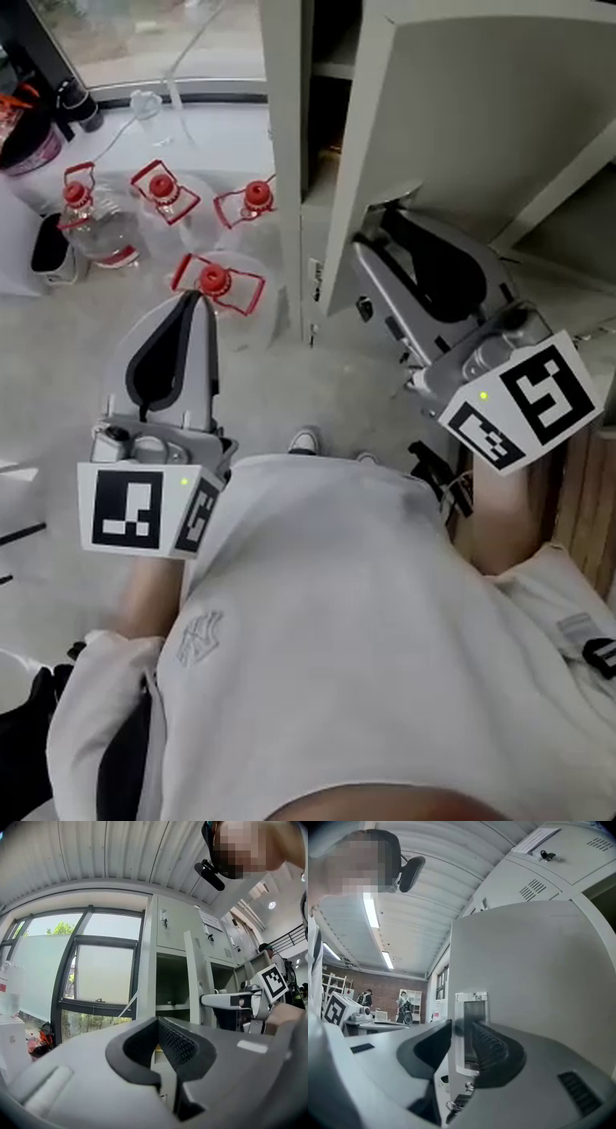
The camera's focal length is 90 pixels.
Q1. Estimate depth: the spot at <104, 998>. Answer in mm. No need to be exact. Answer in a sentence.
A1. The spot at <104, 998> appears at a camera distance of 1049 millimetres.

Q2. Which of the spot at <164, 964> and the spot at <211, 908> is at the greater distance from the camera? Answer in a sentence.
A2. Of the two, the spot at <164, 964> and the spot at <211, 908>, the farther is the spot at <211, 908>.

Q3. Depth check: which is nearer the camera, the spot at <166, 906> or the spot at <177, 892>? Answer in a sentence.
A3. Measured from the camera, the closer of the spot at <166, 906> and the spot at <177, 892> is the spot at <166, 906>.

Q4. Compare the spot at <189, 1025> with the spot at <119, 968>: which one is closer to the camera? Answer in a sentence.
A4. Checking the spot at <189, 1025> against the spot at <119, 968>, the one with less depth is the spot at <189, 1025>.

Q5. Distance of the spot at <211, 908> relative to the spot at <189, 1025> (mm)? No need to be exact. Answer in a sentence.
A5. The 3D distance between the spot at <189, 1025> and the spot at <211, 908> comes to 2161 millimetres.

Q6. How much distance lies between the spot at <164, 964> and the spot at <177, 892>, point to point (mm)? No need to be exact. Answer in a sentence.
A6. The Euclidean distance from the spot at <164, 964> to the spot at <177, 892> measures 1604 millimetres.

Q7. What is the distance between the spot at <119, 968> and the spot at <104, 998>, measured point to point (mm)? No need to be exact. Answer in a sentence.
A7. The 3D distance between the spot at <119, 968> and the spot at <104, 998> comes to 423 millimetres.

